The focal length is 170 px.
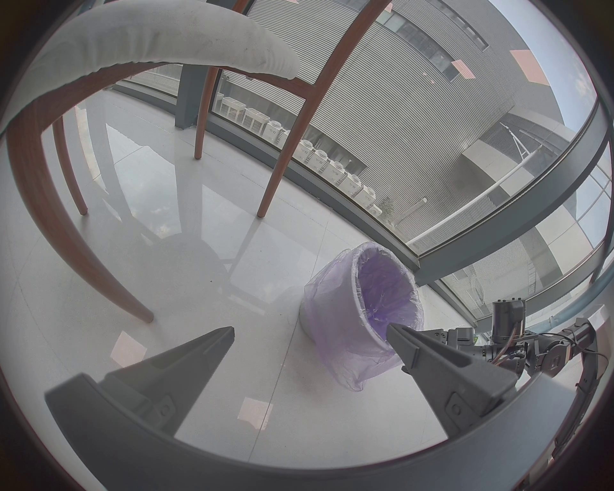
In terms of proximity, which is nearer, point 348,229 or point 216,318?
point 216,318

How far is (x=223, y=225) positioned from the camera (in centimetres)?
45.1

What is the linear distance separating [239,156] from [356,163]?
1.596ft

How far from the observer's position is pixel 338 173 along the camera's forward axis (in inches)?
26.96

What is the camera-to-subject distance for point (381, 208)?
2.458 feet

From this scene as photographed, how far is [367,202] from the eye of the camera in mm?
748

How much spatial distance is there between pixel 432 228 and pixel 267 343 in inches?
35.25

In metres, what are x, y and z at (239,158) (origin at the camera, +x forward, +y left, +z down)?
(0.597, 0.279, -0.361)

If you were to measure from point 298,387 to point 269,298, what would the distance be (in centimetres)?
24.9

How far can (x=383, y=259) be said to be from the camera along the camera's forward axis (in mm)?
352

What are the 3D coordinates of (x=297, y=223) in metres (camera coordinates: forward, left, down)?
(0.592, 0.037, -0.084)

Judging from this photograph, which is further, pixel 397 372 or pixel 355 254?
pixel 397 372

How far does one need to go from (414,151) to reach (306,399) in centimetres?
89.3

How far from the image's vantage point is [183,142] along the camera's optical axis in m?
0.499

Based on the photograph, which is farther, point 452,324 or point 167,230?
point 452,324

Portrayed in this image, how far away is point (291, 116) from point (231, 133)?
25.5 centimetres

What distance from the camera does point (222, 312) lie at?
0.349 m

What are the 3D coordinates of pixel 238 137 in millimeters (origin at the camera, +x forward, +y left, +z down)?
(579, 288, -454)

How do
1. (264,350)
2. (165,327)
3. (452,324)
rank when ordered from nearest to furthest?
1. (165,327)
2. (264,350)
3. (452,324)

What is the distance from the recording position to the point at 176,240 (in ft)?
1.183

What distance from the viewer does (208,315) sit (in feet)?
1.084

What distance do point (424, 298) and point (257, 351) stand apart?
935 millimetres

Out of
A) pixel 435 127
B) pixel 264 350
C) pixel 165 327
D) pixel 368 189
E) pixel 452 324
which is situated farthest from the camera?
pixel 452 324
